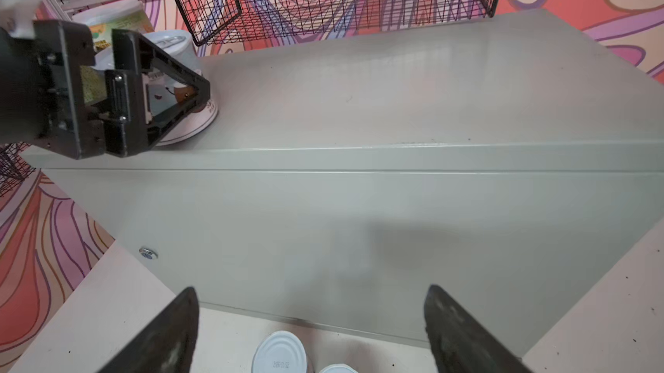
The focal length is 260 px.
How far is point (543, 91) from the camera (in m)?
0.176
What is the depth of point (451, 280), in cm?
24.9
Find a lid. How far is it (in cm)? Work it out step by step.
Location: (279, 360)
Endpoints: (253, 358), (306, 358)
Apparent span = 306 - 253 = 53 px
Real span ≈ 7.2 cm
Distance from the camera = focal length * real span / apparent span = 260 * 7.2 / 53 = 35.3 cm
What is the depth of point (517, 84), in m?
0.186
